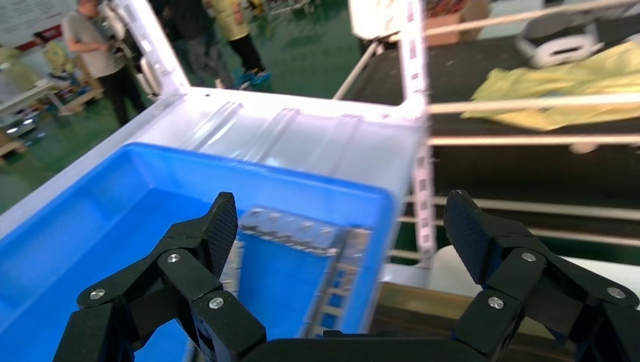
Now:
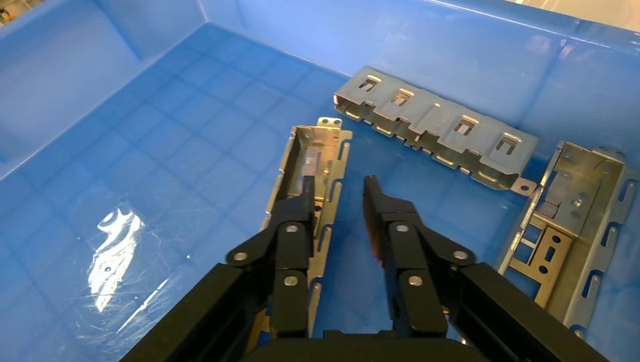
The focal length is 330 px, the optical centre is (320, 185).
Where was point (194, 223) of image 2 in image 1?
hidden
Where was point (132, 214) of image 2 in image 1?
hidden
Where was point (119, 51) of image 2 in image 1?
[97, 216]
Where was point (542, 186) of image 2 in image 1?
[342, 251]
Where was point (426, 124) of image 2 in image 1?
[286, 230]
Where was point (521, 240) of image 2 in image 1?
[336, 279]
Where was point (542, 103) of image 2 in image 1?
[334, 212]
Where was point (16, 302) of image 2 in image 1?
out of view
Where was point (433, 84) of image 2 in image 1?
[288, 209]
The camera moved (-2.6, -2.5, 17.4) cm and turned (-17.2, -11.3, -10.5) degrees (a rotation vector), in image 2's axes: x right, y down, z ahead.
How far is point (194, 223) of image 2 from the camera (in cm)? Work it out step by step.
Match in image 1: hidden, so can't triangulate
Depth by eye ≈ 19.2 cm
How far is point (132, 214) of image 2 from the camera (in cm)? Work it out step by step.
Match in image 1: hidden, so can't triangulate
Depth by eye ≈ 20.1 cm
